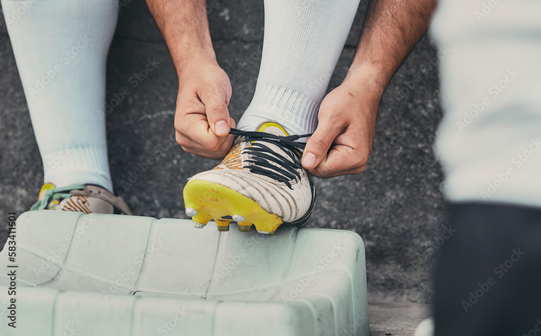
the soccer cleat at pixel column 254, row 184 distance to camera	51 cm
